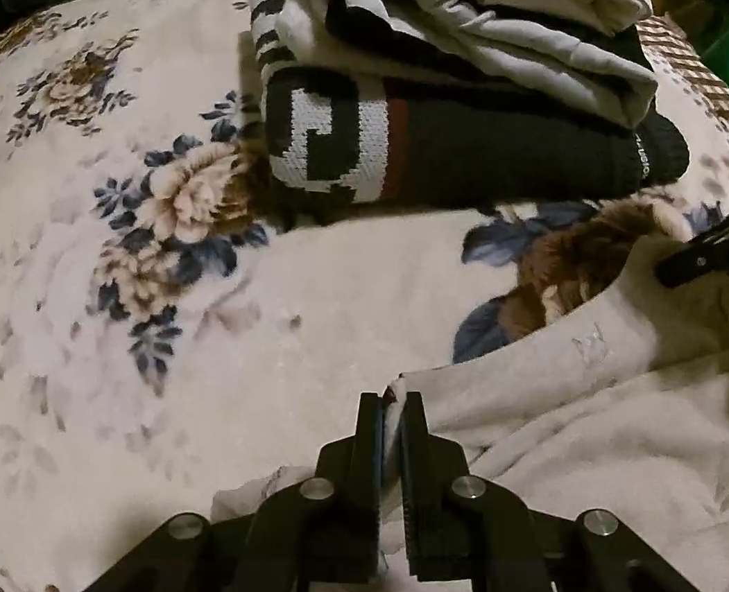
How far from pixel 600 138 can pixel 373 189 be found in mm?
149

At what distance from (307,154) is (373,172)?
3.6 cm

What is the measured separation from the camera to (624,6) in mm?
172

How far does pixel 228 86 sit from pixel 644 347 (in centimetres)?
34.9

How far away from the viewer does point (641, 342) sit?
0.579 feet

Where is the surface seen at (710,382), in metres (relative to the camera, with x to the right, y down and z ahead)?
(0.184, 0.048, 0.168)

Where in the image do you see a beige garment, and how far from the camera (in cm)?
(625, 446), 15.7 cm

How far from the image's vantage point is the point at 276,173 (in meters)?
0.210

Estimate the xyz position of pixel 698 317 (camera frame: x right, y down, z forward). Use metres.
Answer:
(0.183, 0.012, 0.181)

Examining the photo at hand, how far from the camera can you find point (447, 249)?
229 millimetres

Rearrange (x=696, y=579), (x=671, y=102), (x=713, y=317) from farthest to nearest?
(x=671, y=102), (x=713, y=317), (x=696, y=579)

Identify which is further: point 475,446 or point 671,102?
point 671,102

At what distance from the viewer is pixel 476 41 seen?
0.183 m

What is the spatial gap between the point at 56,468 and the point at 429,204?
0.266 metres

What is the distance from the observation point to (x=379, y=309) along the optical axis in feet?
0.704

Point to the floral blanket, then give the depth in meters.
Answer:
(105, 273), 0.227 meters

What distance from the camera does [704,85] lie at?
1.041 feet

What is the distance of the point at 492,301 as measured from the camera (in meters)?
0.212

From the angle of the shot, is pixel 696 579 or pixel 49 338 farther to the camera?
pixel 49 338
